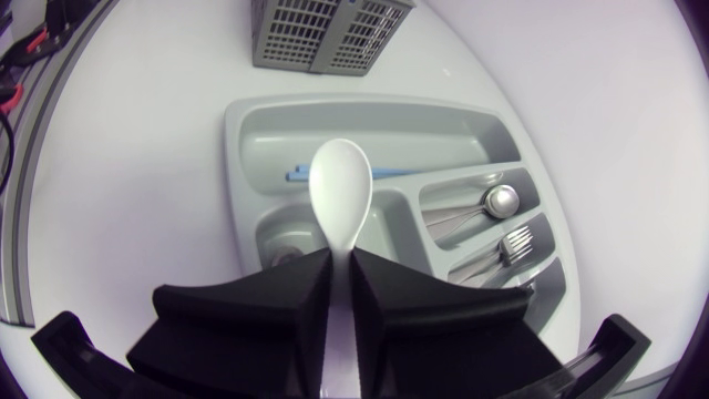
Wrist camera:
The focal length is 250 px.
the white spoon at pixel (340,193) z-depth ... 4.0 in
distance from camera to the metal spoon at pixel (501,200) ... 10.9 in
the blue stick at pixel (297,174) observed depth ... 7.7 in
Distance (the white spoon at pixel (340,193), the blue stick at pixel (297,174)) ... 4.0 in
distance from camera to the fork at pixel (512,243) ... 10.4 in
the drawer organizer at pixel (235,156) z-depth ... 6.1 in
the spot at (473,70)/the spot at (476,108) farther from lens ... the spot at (473,70)
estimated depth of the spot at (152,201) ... 5.8 in
